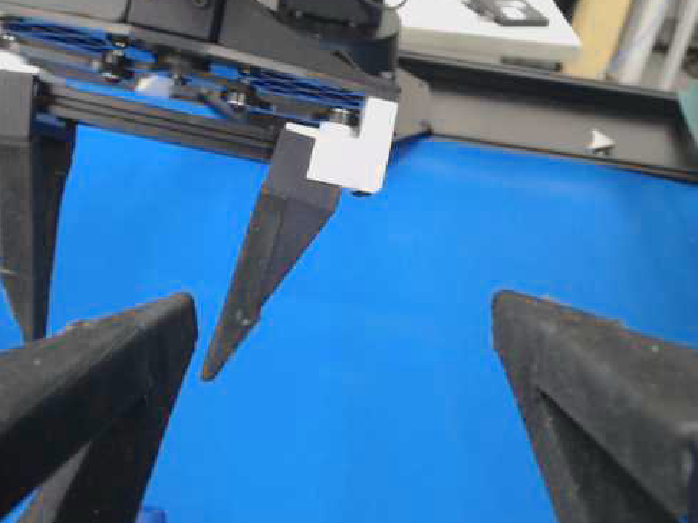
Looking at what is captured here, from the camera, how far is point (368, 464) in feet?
1.652

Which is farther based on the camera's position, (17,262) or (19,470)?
(17,262)

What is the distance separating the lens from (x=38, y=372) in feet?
0.350

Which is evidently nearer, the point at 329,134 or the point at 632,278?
the point at 329,134

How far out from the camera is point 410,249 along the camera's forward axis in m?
0.674

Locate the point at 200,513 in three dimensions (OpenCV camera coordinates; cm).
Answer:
(-7.3, 12.5, 46.1)

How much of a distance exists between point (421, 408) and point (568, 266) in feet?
0.666

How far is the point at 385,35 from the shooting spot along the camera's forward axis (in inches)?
29.48

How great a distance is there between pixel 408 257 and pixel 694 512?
1.905ft

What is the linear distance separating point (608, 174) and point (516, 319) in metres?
0.702

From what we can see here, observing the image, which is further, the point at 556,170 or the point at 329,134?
the point at 556,170

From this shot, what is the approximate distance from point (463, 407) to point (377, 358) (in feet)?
0.200

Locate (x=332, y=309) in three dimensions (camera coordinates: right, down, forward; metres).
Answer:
(-0.011, 0.031, 0.605)

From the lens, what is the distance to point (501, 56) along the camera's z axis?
1.184m

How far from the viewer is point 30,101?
0.877ft

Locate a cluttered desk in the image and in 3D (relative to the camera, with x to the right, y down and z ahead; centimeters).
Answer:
[537, 39], at (23.9, -28.1, 118.2)

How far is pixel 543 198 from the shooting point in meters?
0.760

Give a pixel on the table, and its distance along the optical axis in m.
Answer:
(537,128), 0.865 m

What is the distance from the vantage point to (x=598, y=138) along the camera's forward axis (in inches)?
33.42
